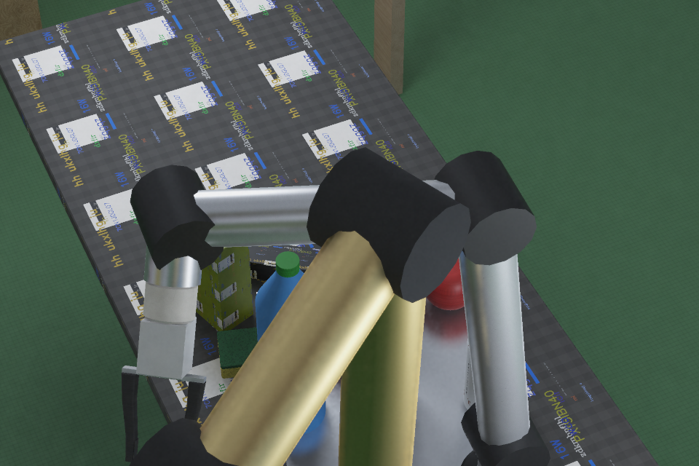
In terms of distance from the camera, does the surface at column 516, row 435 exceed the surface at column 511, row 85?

No.

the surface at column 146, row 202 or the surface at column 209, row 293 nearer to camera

surface at column 146, row 202

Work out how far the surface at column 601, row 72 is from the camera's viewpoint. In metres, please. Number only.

4.05

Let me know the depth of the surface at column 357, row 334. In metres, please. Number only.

1.60

